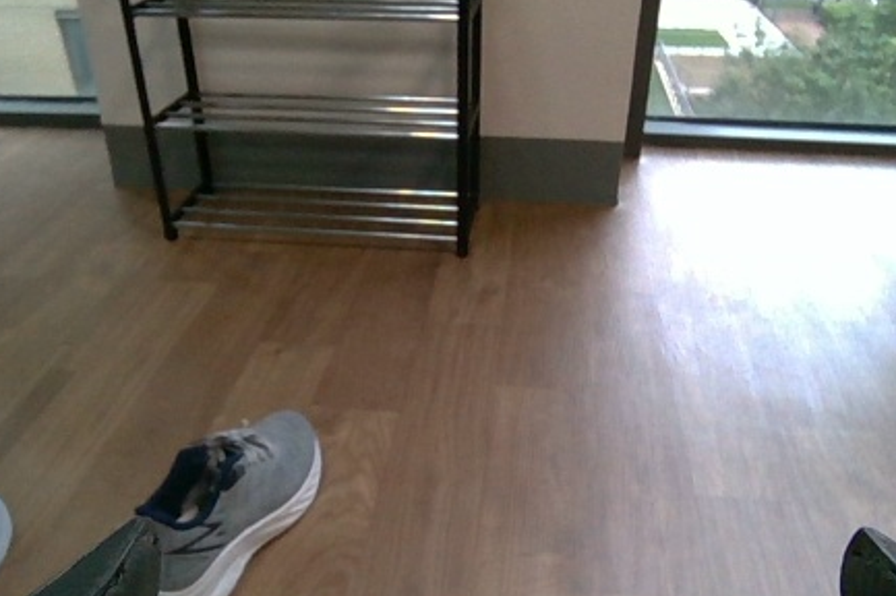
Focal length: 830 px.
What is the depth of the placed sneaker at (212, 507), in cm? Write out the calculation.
Real size ≈ 10.4 cm
Endpoints: (170, 470), (257, 548)
Apparent size = √((257 - 170)² + (548 - 470)²) = 117 px
Distance from the camera = focal length · real size / apparent size = 830 · 10.4 / 117 = 73.8 cm
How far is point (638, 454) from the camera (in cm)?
88.5
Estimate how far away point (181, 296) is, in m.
1.198
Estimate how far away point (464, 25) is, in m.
1.185
